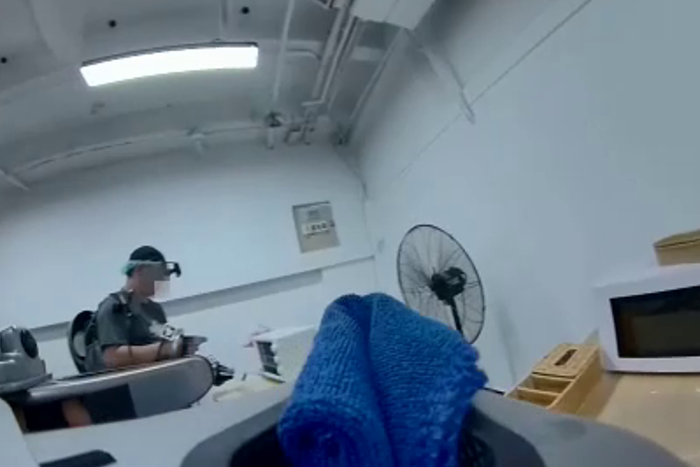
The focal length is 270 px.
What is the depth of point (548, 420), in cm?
6.1
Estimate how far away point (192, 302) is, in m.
2.479
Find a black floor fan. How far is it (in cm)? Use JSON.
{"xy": [439, 280], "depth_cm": 163.4}
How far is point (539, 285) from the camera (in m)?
1.477
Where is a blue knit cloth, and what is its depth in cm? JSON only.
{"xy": [369, 429], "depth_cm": 6.2}
